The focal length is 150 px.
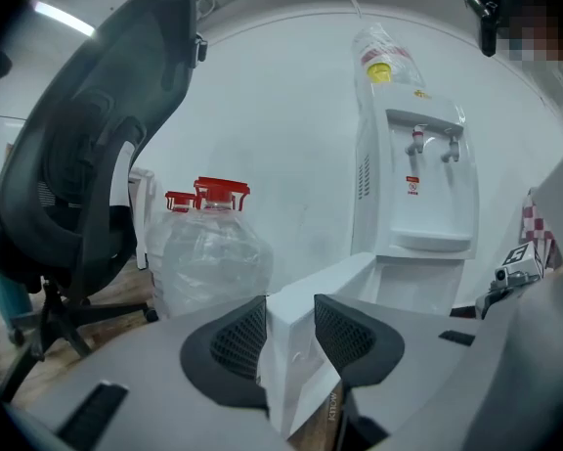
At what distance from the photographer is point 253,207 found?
0.69 meters

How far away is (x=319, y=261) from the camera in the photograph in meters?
0.61

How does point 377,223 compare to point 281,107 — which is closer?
point 377,223

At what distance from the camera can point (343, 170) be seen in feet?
1.84

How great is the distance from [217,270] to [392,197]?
0.38 metres

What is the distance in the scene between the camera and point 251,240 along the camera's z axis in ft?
0.87

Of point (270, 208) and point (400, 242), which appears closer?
point (400, 242)

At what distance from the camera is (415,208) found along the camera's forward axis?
0.27 m

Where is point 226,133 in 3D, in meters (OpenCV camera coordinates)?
(-0.316, -0.521, 0.736)

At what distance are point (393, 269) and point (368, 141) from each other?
1.118 feet

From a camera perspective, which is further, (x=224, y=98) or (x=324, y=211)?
(x=224, y=98)

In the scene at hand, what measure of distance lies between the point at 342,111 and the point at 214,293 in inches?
31.98

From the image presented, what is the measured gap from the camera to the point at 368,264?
19.4cm

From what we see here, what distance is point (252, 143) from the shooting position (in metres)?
0.69

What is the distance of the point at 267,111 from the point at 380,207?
0.73 m

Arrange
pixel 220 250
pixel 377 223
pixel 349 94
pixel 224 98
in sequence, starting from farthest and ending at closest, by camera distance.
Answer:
1. pixel 224 98
2. pixel 349 94
3. pixel 377 223
4. pixel 220 250

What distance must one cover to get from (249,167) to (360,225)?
560 millimetres

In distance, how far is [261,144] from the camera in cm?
67.0

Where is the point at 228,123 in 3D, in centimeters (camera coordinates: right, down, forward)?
(-31.1, -58.6, 73.2)

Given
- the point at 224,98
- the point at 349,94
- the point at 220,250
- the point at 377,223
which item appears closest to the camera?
the point at 220,250

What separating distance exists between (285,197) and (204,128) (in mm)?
727

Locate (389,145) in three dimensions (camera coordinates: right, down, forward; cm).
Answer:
(23.9, -18.1, 25.9)

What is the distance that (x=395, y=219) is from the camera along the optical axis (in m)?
0.28
